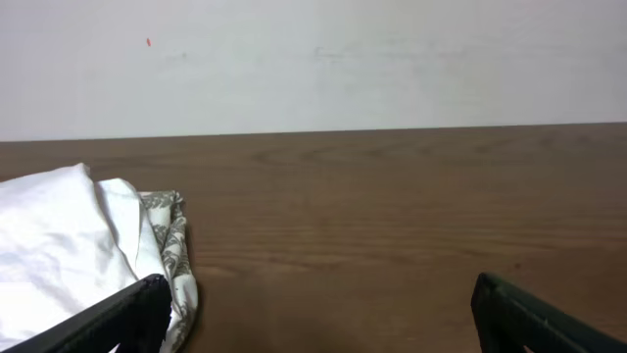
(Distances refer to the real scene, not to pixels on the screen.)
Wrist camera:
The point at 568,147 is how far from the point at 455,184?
0.294 meters
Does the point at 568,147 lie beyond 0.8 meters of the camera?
no
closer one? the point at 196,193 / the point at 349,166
the point at 196,193
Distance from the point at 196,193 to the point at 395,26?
0.427 meters
